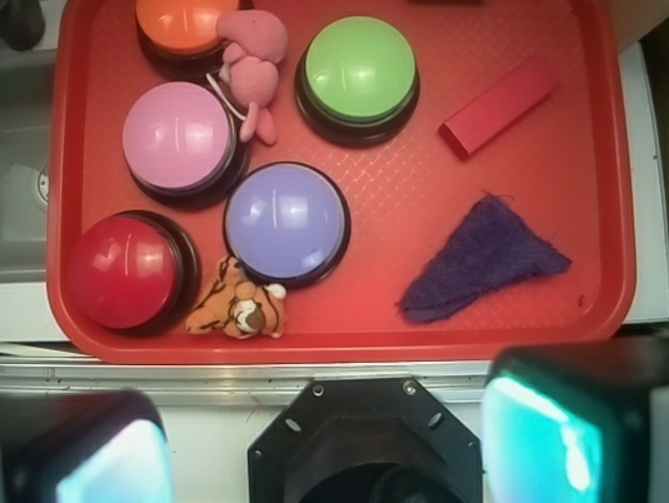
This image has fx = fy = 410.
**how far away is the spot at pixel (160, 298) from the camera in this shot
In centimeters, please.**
26.5

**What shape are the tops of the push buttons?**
Round and domed

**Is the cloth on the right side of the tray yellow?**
No, it's dark purple.

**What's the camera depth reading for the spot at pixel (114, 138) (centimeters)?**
30.4

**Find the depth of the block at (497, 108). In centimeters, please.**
28.8

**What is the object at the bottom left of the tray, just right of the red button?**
A small tiger toy

